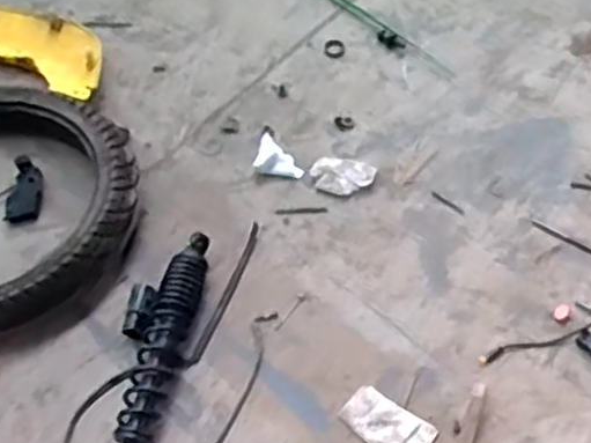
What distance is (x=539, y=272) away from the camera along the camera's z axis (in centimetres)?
94.0

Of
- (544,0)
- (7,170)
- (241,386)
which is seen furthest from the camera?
(544,0)

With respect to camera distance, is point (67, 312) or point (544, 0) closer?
point (67, 312)

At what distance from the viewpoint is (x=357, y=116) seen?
3.590ft

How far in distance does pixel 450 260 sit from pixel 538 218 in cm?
12.6

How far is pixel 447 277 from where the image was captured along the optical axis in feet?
3.101

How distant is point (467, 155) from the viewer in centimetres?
104.1

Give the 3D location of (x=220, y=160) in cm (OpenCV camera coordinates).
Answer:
(-9.3, -7.6, 106.3)

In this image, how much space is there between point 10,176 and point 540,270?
62.9cm

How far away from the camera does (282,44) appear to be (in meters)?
1.181

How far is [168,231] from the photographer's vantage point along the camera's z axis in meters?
0.982

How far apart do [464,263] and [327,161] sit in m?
0.221

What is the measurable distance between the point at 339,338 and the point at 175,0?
0.591m

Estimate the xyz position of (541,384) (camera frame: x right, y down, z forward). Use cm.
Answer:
(26.8, 17.7, 85.9)

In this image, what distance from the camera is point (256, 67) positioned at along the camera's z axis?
1158mm

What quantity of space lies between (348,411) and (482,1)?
662 millimetres

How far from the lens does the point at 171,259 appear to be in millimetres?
951

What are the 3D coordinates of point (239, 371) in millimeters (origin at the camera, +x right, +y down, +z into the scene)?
(-59, 164, 888)

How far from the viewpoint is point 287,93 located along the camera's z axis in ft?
3.722

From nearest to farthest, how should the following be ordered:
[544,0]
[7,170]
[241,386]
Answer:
[241,386] < [7,170] < [544,0]

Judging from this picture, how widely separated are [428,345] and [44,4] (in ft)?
2.425

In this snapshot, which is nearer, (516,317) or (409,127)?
(516,317)

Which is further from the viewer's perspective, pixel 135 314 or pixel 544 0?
pixel 544 0
